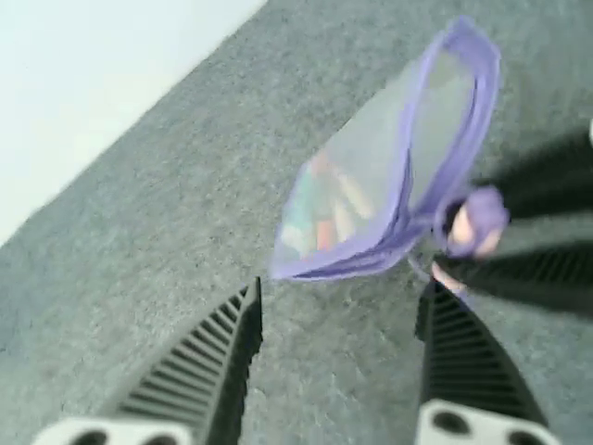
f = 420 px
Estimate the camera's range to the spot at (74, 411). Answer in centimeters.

Approx. 37.6cm.

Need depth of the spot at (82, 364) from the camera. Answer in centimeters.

Approx. 39.3cm.

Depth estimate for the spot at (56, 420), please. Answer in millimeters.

Approx. 377mm.

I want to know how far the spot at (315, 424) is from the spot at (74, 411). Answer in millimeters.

Approx. 224mm.

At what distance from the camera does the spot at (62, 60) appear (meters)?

Approx. 0.433m.

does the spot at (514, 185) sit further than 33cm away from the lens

No.

